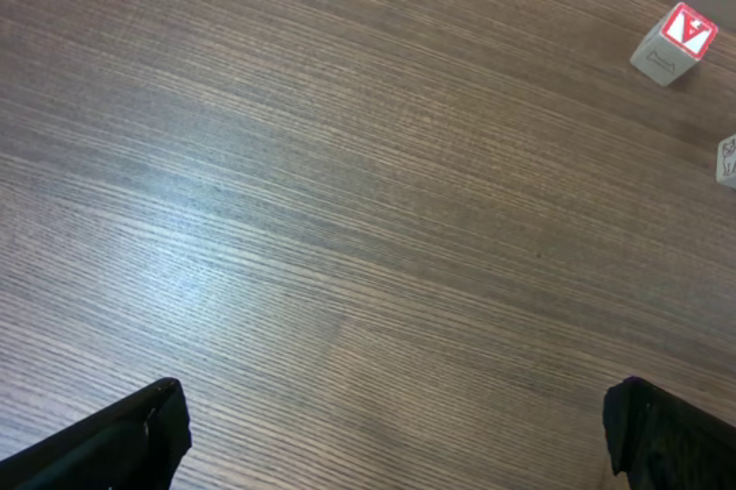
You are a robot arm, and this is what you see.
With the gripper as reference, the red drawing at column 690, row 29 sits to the right.
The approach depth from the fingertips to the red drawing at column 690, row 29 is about 22.5cm.
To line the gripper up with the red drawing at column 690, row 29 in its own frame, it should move 17.3cm to the right and 7.4cm up.
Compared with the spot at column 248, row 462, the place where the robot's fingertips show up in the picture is higher.
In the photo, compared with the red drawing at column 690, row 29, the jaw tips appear lower.
